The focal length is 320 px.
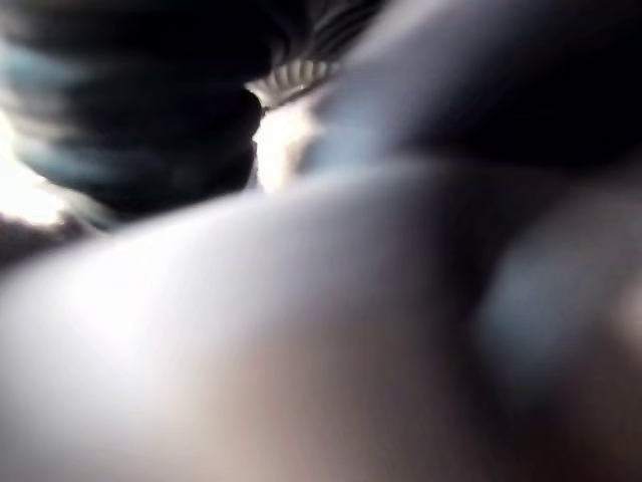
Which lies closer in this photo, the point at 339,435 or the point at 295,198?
the point at 339,435

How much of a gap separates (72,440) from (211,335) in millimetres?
59

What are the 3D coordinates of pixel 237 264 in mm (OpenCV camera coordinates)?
(-22, 3, 102)

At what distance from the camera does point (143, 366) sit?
7.9cm

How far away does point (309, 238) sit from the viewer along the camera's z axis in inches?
5.04

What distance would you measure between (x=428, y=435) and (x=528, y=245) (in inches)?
3.05

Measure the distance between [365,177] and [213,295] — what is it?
0.09 m

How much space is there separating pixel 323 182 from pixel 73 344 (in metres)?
0.12

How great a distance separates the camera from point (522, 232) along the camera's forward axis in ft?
0.40

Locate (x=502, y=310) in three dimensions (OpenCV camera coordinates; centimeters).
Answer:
(6.7, 1.9, 10.9)

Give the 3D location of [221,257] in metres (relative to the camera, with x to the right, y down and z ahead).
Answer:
(-0.028, 0.000, 0.107)

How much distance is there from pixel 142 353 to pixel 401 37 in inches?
5.72

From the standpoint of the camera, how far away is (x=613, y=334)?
0.10 meters

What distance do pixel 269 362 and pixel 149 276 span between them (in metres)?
0.07

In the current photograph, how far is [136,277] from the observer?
139 millimetres

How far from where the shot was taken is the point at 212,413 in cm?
8.6

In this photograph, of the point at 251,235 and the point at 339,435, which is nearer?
the point at 339,435

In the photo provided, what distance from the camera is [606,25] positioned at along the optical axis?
0.06 metres

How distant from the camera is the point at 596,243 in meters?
0.11

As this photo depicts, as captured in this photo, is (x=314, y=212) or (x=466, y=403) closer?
(x=466, y=403)

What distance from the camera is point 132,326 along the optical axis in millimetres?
94
